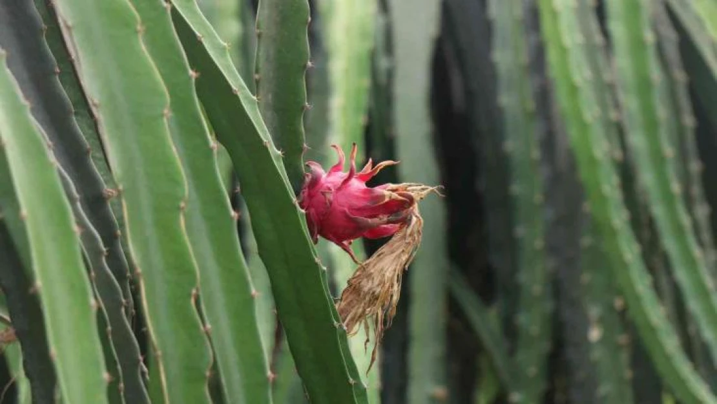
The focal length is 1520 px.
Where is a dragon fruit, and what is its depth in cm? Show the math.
Pixel: (365, 220)
Edge pixels: (353, 147), (370, 368)
Size in the image = √((370 − 353)² + (368 − 147)²) = 222 px
Physical size ≈ 20.0 cm
Depth = focal length × physical size ÷ size in the image = 1520 × 20.0 ÷ 222 = 136.9 cm
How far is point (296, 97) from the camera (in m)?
1.39
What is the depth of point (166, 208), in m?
1.23
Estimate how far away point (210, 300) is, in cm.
131.0
